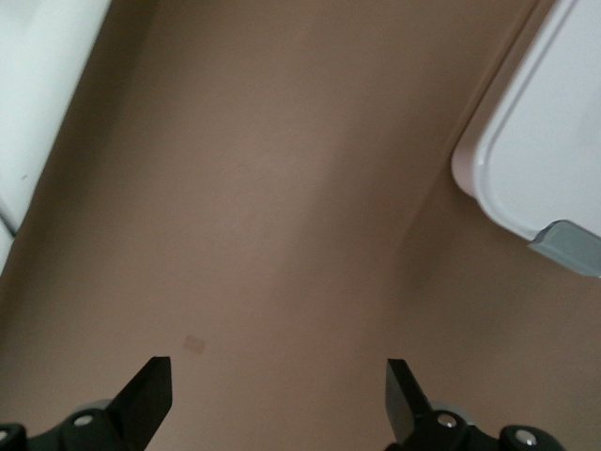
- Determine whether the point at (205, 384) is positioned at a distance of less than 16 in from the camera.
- no
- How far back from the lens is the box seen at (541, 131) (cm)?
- around 30.4 cm
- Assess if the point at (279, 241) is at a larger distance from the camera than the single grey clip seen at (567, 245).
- yes
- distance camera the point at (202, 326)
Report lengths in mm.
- around 497 mm
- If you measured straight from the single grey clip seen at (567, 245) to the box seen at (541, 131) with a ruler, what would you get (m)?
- around 0.105 m
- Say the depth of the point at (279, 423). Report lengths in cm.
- around 52.3 cm
